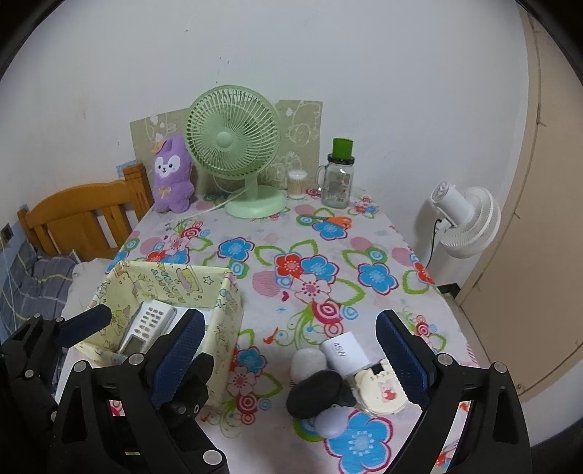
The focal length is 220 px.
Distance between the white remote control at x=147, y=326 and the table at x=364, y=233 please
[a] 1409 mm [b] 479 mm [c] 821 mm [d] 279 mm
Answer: b
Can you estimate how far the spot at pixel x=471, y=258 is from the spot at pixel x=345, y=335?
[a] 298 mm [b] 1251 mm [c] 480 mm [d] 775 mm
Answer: b
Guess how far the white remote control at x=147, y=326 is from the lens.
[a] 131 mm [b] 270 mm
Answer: b
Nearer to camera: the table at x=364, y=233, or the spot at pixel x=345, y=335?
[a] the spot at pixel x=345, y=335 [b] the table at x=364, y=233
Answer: a
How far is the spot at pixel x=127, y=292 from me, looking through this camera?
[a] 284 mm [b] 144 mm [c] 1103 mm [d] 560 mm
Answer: a
